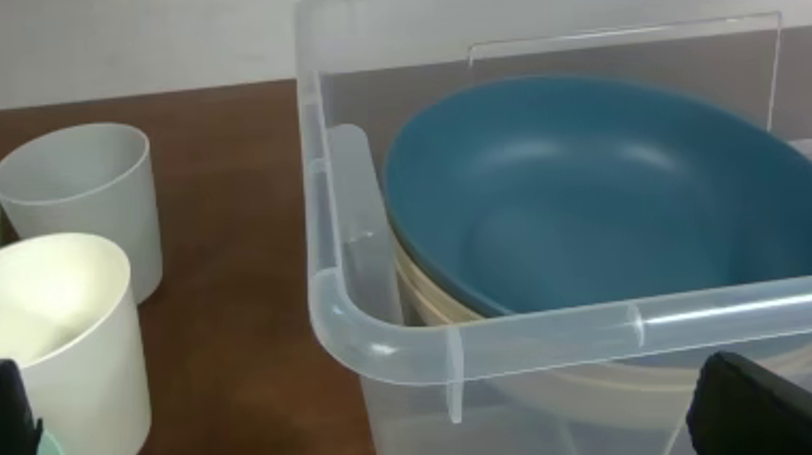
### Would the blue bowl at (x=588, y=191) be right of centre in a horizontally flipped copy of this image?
no

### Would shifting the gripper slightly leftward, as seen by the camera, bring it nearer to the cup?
yes

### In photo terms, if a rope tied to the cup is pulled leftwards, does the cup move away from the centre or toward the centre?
away from the centre

